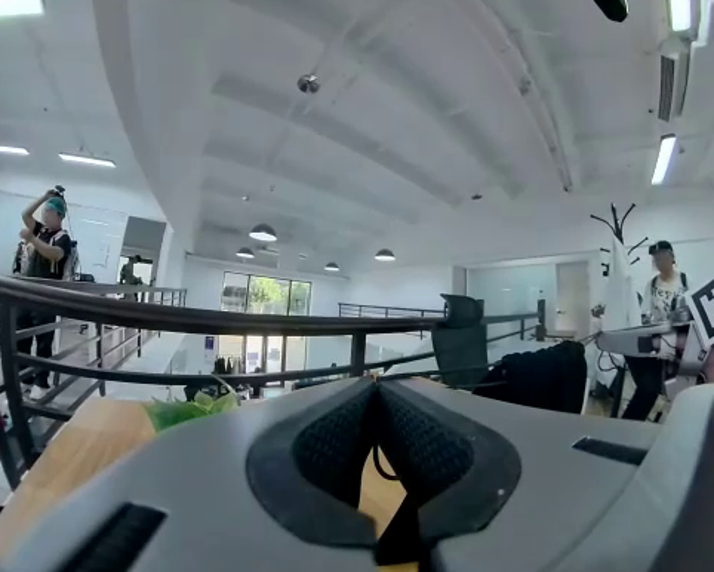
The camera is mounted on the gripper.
distant one of pixel (302, 230), pixel (406, 346)	pixel (302, 230)
pixel (273, 217) vs pixel (471, 104) farther	pixel (273, 217)
front-most of pixel (262, 89), pixel (470, 77)	pixel (470, 77)
depth to pixel (545, 134) (meters)	1.99
estimated 3D distance, pixel (545, 134) to pixel (471, 104) (meters)	1.10
distance from pixel (406, 346) to pixel (302, 230) (meters)	4.29
